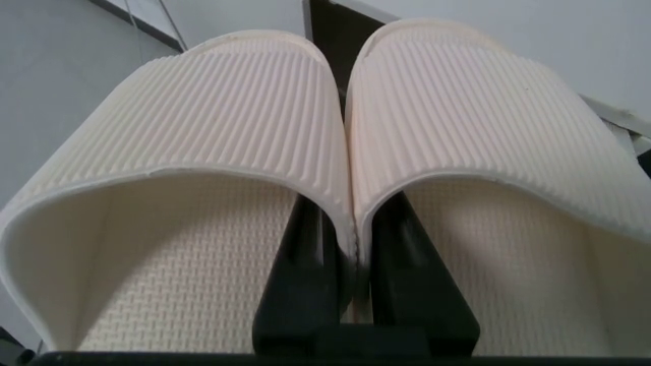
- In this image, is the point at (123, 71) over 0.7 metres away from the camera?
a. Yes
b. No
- a
